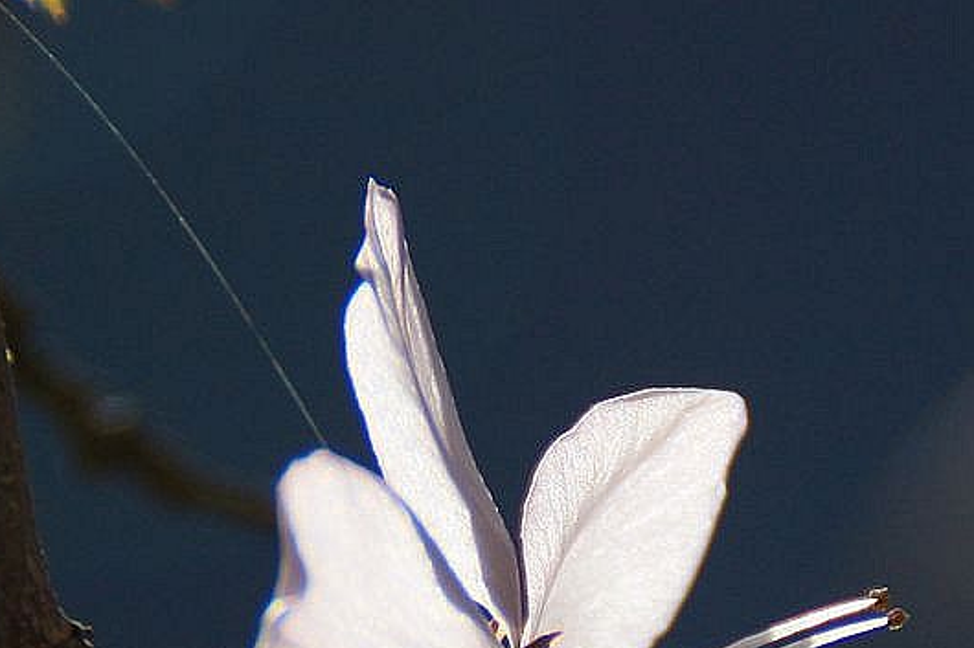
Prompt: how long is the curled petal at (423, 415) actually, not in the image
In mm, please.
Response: 17mm.

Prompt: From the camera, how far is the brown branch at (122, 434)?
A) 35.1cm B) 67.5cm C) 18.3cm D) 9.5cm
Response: D)

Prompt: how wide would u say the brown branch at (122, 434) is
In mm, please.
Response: 3mm.

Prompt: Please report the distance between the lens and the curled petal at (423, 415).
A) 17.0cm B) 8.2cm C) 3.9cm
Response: B)

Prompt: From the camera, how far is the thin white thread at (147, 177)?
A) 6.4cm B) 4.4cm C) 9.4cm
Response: C)

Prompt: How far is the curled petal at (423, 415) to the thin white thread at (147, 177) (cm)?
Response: 1.8cm.

